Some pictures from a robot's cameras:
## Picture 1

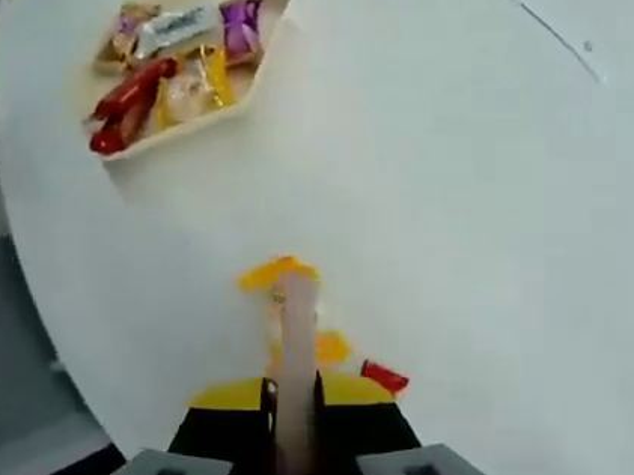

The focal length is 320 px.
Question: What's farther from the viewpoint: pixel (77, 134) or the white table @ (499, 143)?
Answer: pixel (77, 134)

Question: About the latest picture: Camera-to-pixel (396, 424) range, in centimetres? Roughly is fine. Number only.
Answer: 7

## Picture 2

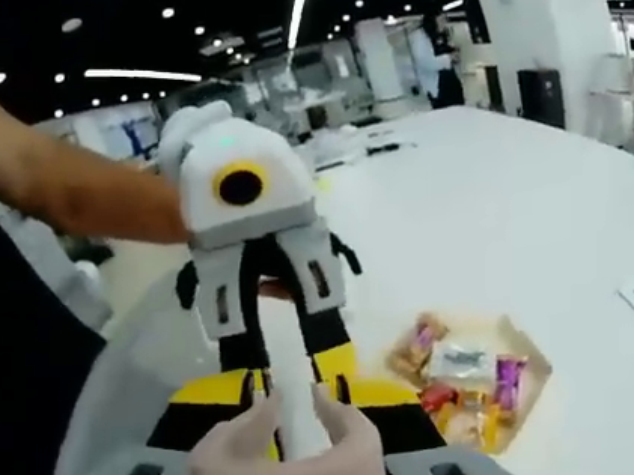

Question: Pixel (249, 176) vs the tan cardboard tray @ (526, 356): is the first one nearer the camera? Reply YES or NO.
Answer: YES

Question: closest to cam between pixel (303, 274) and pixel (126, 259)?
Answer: pixel (303, 274)

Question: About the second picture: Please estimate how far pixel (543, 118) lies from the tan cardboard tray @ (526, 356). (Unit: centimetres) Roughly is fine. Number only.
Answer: 279

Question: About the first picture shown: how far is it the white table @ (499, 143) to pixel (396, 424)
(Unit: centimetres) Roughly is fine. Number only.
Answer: 21

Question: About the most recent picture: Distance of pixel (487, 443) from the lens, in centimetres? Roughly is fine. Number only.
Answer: 22

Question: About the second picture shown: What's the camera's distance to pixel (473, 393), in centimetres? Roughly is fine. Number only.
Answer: 29

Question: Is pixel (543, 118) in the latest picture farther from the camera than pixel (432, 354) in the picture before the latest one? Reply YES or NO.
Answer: YES

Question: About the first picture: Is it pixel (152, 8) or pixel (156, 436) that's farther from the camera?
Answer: pixel (152, 8)

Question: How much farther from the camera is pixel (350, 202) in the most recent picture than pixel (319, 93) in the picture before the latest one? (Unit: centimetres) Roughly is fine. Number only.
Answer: 66

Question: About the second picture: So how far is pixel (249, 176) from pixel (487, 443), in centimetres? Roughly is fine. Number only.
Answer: 31

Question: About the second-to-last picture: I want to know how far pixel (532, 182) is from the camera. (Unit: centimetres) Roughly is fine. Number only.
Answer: 19

